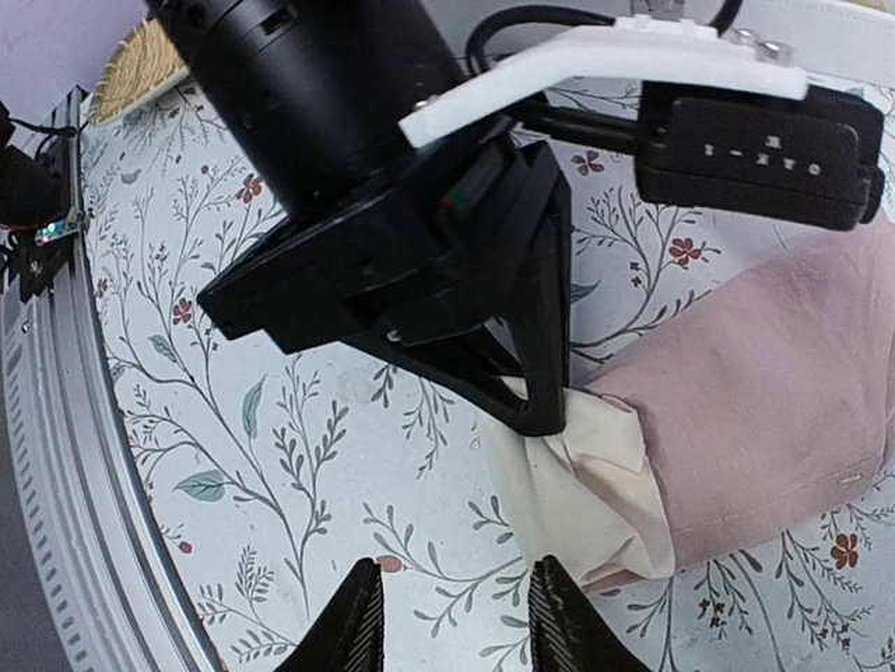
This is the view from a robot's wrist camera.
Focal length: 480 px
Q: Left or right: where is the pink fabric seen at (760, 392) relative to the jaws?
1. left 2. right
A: 2
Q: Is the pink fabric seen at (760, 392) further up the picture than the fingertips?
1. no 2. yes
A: 2
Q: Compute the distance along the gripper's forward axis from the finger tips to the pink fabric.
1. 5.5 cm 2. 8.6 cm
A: 1
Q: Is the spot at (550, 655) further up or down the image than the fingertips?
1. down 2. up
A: 1
